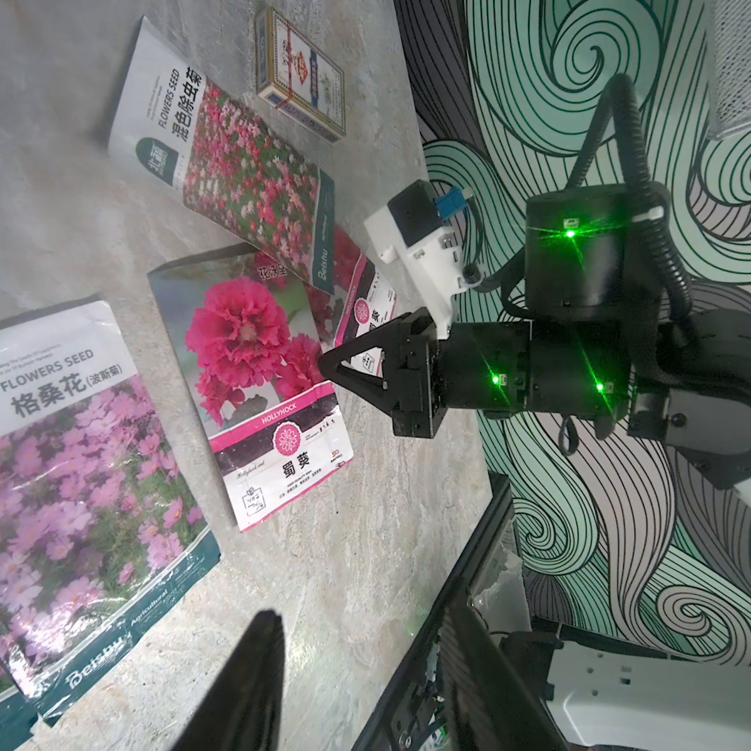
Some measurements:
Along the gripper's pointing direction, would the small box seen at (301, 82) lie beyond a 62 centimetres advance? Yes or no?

no

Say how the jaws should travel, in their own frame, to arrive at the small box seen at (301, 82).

left 5.0 centimetres, up 13.9 centimetres, forward 35.2 centimetres

